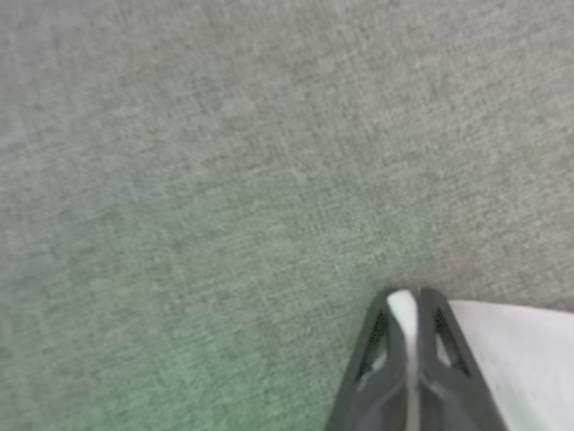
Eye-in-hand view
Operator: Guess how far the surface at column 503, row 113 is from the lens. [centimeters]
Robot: 11.0
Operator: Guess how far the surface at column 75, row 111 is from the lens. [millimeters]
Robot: 138
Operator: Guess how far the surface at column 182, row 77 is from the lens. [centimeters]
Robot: 13.2
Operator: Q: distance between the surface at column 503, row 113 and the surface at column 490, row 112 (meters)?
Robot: 0.003
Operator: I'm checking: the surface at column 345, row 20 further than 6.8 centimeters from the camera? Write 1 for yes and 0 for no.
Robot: 1
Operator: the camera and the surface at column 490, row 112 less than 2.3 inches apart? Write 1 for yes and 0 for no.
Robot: 0
